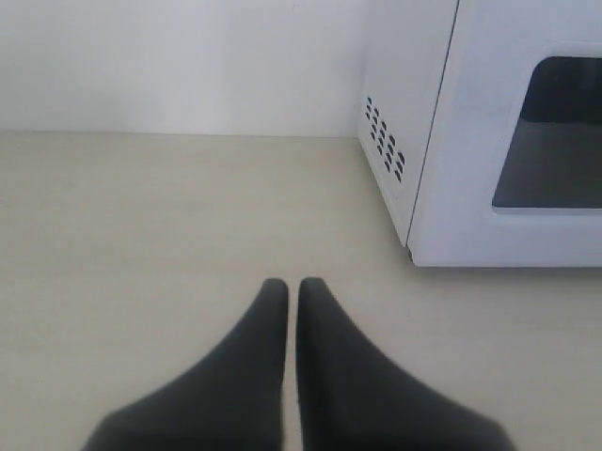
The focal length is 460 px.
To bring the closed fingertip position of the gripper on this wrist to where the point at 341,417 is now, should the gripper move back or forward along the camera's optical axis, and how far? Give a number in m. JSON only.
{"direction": "back", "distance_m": 0.063}

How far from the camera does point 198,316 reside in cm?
37.4

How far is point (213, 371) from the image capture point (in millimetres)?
71

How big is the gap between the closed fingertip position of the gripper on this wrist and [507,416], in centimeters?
24.7

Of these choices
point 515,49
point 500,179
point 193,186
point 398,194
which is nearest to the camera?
point 515,49

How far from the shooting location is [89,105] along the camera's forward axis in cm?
62.0

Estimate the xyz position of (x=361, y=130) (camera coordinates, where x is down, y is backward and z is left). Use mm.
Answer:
(-96, -595, -80)

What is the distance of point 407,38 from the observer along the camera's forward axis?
420mm

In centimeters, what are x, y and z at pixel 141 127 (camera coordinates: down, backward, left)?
(-10.7, -64.2, 21.7)

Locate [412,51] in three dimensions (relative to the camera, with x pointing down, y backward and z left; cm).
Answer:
(-13.4, -40.4, -9.8)

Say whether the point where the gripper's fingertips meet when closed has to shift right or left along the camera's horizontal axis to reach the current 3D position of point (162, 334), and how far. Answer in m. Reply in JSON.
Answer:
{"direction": "left", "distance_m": 0.107}

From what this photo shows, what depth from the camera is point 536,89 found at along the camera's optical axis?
1.053 feet

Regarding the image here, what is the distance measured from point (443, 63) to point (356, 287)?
0.638 feet

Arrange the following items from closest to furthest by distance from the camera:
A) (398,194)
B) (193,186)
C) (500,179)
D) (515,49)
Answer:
(515,49), (500,179), (398,194), (193,186)

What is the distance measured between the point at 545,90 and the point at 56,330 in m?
0.398

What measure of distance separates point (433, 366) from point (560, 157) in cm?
18.3

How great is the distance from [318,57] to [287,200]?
0.204 metres

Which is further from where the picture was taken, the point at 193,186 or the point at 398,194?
the point at 193,186

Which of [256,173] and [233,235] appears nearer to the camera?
[233,235]

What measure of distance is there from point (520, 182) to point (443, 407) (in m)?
0.342

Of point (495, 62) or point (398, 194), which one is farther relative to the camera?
point (398, 194)

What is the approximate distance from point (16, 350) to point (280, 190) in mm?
303

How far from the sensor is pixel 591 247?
1.300 feet

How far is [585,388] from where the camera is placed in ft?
1.046

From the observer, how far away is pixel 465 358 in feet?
1.107

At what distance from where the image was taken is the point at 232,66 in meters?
0.601

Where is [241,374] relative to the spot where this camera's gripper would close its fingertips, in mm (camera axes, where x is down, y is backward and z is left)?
(-6, 49, 10)
